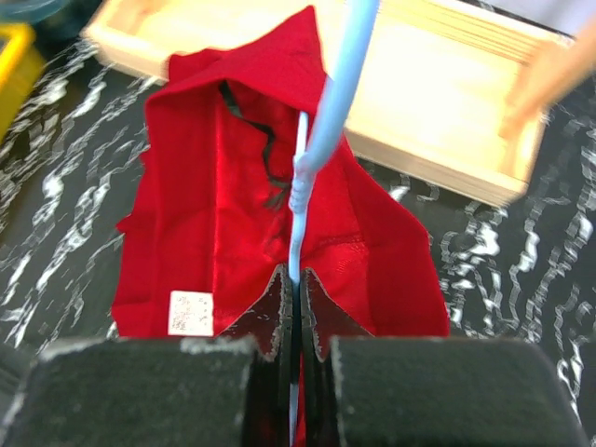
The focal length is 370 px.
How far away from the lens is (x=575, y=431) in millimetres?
29

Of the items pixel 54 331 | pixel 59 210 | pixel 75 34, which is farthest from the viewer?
pixel 75 34

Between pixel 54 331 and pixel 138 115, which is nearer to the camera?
pixel 54 331

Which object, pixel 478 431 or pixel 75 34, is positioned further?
pixel 75 34

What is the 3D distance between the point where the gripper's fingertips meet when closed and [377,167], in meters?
0.354

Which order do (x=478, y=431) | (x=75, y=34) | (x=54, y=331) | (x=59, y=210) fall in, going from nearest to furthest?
(x=478, y=431) < (x=54, y=331) < (x=59, y=210) < (x=75, y=34)

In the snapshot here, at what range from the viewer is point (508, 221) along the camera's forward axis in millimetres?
458

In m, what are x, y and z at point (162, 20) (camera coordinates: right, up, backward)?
(-0.200, 0.299, -0.519)

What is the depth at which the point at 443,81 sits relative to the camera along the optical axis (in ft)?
1.646

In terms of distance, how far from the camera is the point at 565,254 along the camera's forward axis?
44.8 centimetres

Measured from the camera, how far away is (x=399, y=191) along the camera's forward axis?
466mm

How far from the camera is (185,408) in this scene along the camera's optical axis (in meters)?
0.030

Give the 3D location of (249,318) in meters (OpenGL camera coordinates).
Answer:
(-0.013, -0.023, -0.091)

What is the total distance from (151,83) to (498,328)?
0.546 metres

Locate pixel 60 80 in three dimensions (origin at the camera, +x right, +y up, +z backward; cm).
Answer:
(-33.3, 20.2, -49.7)

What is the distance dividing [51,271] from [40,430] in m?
0.492

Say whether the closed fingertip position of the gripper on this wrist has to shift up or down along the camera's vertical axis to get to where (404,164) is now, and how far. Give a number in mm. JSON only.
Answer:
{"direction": "up", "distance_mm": 98}

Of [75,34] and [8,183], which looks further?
[75,34]

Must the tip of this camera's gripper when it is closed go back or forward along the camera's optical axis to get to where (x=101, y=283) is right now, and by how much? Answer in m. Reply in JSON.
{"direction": "forward", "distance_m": 0.281}

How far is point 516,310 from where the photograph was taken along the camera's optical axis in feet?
1.410

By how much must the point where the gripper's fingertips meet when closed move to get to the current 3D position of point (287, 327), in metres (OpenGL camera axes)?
(-0.002, -0.005, 0.061)

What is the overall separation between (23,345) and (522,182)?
0.601 m

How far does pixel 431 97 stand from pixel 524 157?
147 mm

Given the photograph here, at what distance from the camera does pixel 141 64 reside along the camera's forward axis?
1.562ft

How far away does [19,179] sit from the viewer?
460mm

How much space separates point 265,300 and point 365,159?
399mm

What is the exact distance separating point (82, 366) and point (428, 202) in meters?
0.468
